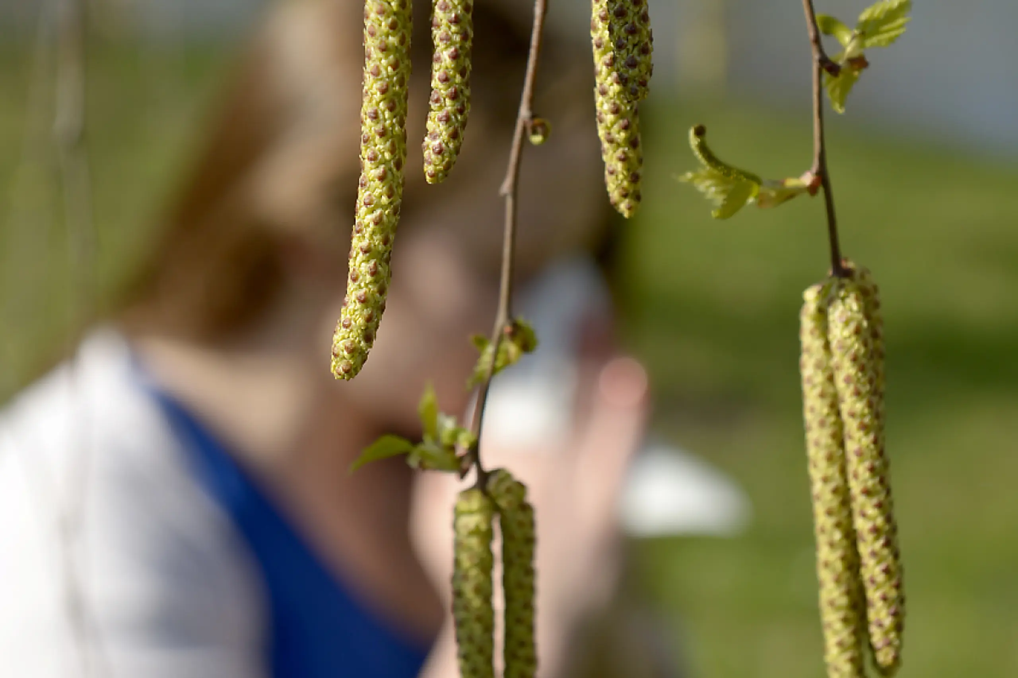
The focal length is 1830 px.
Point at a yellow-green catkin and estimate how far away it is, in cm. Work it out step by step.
Pixel: (867, 468)
Endpoints: (846, 279), (892, 673)
Apparent size = sqrt((892 - 846)^2 + (673 - 279)^2) = 397 px
Actual size: about 5.5 cm
Depth = focal length * actual size / apparent size = 1830 * 5.5 / 397 = 25.4 cm
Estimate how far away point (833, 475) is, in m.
0.259
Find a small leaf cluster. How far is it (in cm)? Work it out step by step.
Pixel: (737, 181)
Endpoints: (686, 172), (813, 191)
Apparent size = sqrt((813 - 686)^2 + (191 - 172)^2) = 128 px
Actual size: about 1.7 cm
Depth = focal length * actual size / apparent size = 1830 * 1.7 / 128 = 24.3 cm
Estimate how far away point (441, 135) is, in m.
0.215
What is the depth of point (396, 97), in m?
0.220
